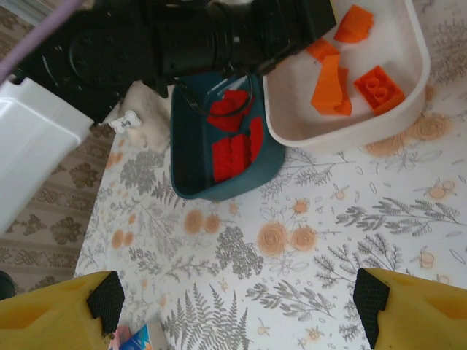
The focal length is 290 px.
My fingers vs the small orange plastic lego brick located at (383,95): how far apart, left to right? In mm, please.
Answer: 156 right
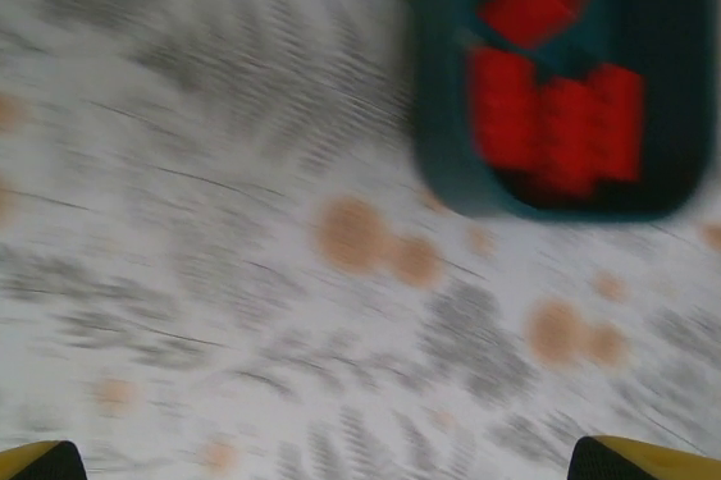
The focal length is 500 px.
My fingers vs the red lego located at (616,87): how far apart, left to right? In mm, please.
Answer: 171 right
